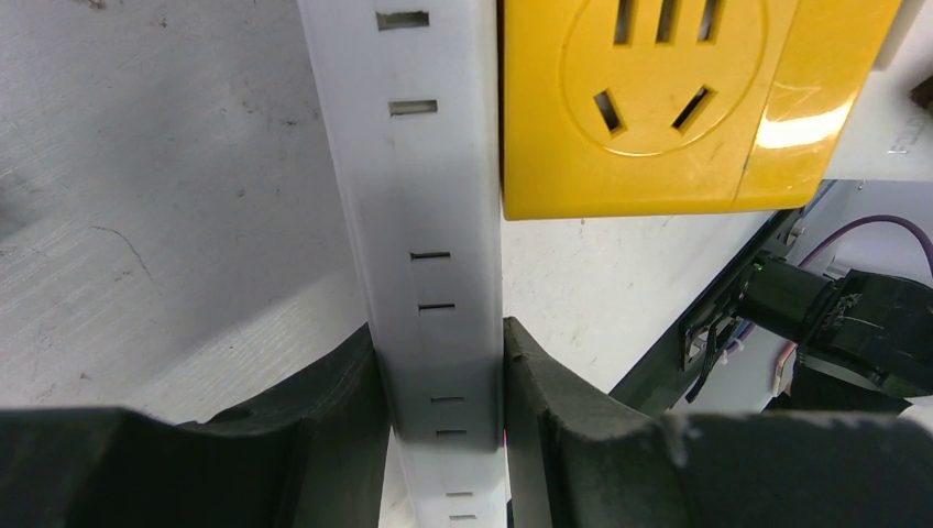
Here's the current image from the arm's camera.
Q1. As seen from the camera, a string stretched from the yellow cube adapter at (681, 98) to the gripper would run in which direction, right or left?
A1. left

Q2. Which side of the yellow cube adapter at (681, 98) is the inner side, facing the white slotted bar at (416, 160), in the image, left or right?
A2. left

